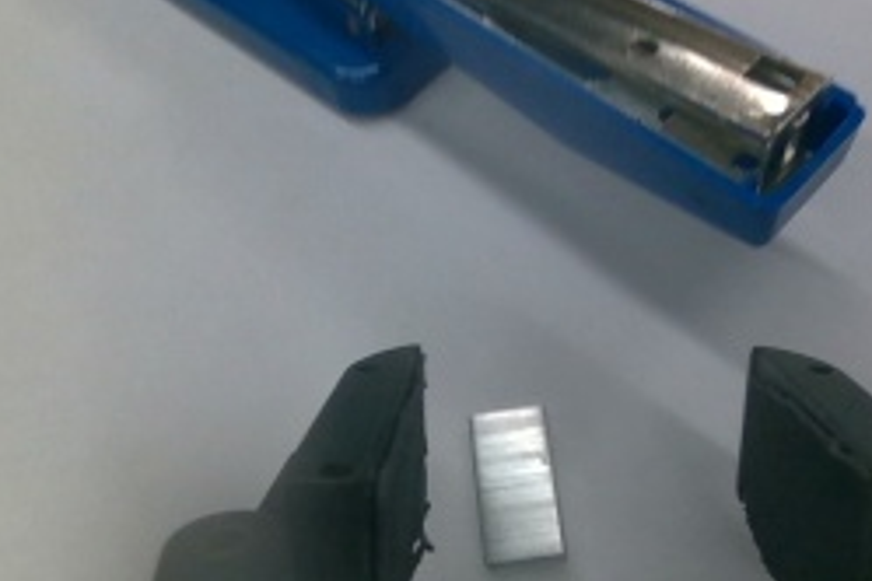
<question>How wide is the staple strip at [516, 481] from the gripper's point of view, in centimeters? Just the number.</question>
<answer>1.2</answer>
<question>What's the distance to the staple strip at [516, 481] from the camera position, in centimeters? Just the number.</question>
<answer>12.2</answer>
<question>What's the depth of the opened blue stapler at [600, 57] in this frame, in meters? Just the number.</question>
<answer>0.115</answer>
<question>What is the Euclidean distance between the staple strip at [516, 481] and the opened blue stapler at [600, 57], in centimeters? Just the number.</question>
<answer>6.7</answer>
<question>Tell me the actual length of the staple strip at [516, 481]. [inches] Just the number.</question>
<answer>1.0</answer>
